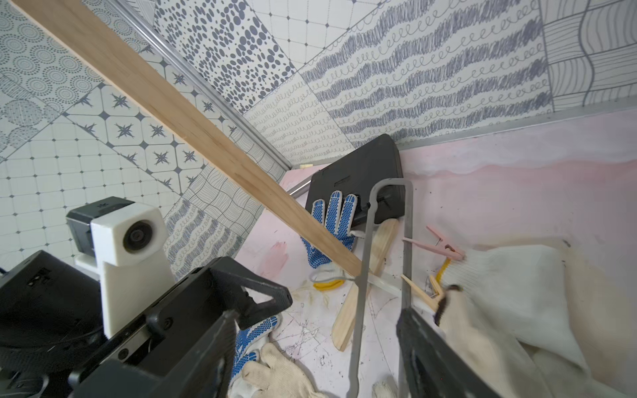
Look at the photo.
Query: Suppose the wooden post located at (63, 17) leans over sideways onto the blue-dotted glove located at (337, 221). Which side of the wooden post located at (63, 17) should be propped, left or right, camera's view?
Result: right
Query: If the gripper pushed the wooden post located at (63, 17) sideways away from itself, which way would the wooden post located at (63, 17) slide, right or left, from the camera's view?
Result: left
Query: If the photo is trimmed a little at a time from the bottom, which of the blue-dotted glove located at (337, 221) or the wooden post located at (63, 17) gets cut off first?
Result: the blue-dotted glove
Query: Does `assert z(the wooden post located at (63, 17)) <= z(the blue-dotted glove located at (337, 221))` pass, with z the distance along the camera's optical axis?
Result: yes
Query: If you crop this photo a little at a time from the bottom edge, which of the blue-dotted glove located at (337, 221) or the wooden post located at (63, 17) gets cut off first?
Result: the blue-dotted glove
